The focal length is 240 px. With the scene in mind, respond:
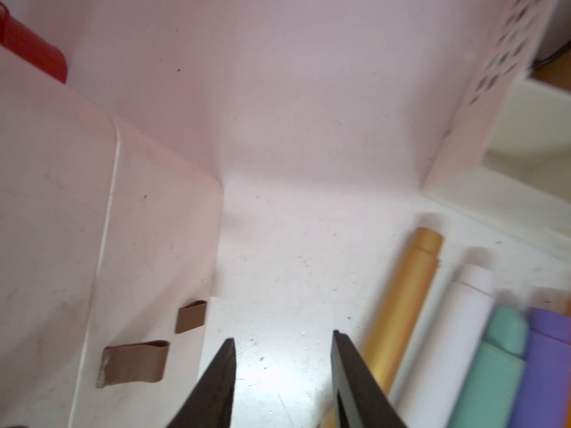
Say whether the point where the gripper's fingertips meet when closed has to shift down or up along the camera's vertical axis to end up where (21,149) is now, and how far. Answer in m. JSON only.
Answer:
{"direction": "up", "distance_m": 0.071}

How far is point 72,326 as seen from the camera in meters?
0.110

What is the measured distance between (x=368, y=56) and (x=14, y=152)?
302 mm

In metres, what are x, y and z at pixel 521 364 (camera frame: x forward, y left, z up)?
(0.199, -0.195, -0.116)

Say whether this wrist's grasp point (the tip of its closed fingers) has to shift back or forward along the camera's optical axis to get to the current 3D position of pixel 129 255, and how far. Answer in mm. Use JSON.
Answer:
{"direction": "forward", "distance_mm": 43}

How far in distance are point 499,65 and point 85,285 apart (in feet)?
1.065

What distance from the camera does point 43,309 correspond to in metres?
0.096

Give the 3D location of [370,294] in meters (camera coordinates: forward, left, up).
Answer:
(0.246, -0.086, -0.077)

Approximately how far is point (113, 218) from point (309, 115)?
0.217 meters

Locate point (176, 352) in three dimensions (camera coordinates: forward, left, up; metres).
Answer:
(0.204, 0.094, -0.111)

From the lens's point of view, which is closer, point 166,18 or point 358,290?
point 358,290

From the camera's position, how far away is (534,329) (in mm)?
210

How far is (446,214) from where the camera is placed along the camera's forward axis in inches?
9.59

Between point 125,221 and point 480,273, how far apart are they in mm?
282

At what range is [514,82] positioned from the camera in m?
0.168

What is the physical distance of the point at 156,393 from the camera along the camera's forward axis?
185 mm

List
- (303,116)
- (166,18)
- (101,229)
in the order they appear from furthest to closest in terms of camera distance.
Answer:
(166,18) → (303,116) → (101,229)

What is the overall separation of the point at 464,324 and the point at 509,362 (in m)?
0.042

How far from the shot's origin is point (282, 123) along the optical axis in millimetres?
276

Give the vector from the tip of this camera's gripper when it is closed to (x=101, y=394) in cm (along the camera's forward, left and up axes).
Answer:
(3.7, 10.2, -4.3)

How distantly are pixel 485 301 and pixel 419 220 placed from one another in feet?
0.275

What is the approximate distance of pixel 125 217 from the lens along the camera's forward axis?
0.432ft

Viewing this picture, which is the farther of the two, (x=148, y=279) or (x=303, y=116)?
(x=303, y=116)

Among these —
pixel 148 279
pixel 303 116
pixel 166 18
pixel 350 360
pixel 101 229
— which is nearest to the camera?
pixel 350 360

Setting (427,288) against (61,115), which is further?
(427,288)

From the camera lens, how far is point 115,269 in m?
0.129

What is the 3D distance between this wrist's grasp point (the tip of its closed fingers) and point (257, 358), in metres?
0.187
